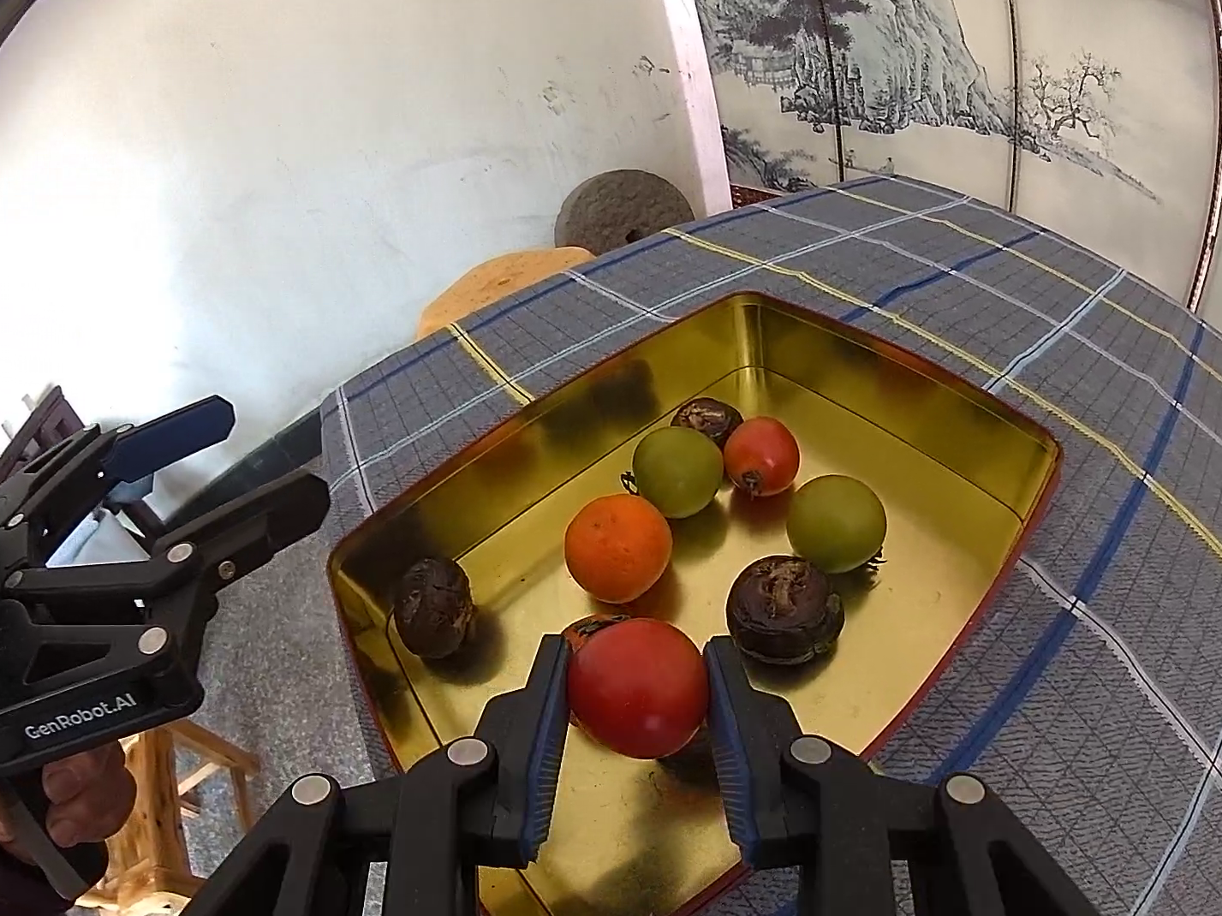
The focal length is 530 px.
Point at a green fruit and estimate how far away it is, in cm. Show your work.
Position in the image: (835, 527)
Opposite edges: (836, 475), (836, 573)
Apparent size = 573 - 475 = 98 px
True size ≈ 3.4 cm
Depth = focal length × true size / apparent size = 530 × 3.4 / 98 = 18.4 cm
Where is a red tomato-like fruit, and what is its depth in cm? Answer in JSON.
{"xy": [635, 678], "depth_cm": 10.4}
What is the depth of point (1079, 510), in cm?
17.9
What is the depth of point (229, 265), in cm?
102.8
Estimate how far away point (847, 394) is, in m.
0.237
